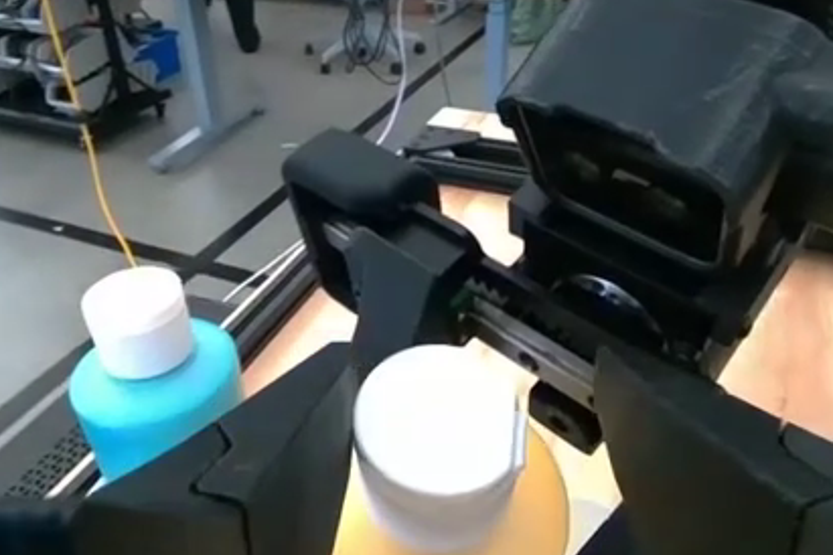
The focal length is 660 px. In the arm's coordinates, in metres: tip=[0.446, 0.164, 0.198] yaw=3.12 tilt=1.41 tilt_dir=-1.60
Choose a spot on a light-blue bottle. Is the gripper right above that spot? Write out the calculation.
Light-blue bottle: pixel (155, 379)
Where the gripper would land: (481, 377)
Offset right in the image ≈ -0.088 m
Offset up in the image ≈ 0.065 m
Image right, in the arm's axes = (cos(yaw), sin(yaw)) = (cos(3.12), sin(3.12)) = (-1.000, 0.022)
Image up, in the arm's axes = (-sin(yaw), cos(yaw)) = (-0.022, -1.000)
Move = offset right × image right + offset up × image up = -0.088 × (-1.000, 0.022) + 0.065 × (-0.022, -1.000) = (0.087, -0.067) m
New position = tip + move = (0.446, 0.164) + (0.087, -0.067) = (0.533, 0.097) m
Distance to move = √(0.087² + (-0.067)²) = 0.110 m
Lined up (within 0.02 m)? 0.110 ≥ 0.02, so no
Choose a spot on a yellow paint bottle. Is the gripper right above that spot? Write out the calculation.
Yellow paint bottle: pixel (436, 503)
Where the gripper would land: (481, 377)
Offset right in the image ≈ -0.008 m
Offset up in the image ≈ -0.020 m
Image right, in the arm's axes = (cos(yaw), sin(yaw)) = (cos(3.12), sin(3.12)) = (-1.000, 0.022)
Image up, in the arm's axes = (-sin(yaw), cos(yaw)) = (-0.022, -1.000)
Move = offset right × image right + offset up × image up = -0.008 × (-1.000, 0.022) + (-0.020) × (-0.022, -1.000) = (0.008, 0.020) m
New position = tip + move = (0.446, 0.164) + (0.008, 0.020) = (0.454, 0.184) m
Distance to move = √(0.008² + 0.020²) = 0.022 m
Lined up (within 0.02 m)? 0.022 ≥ 0.02, so no
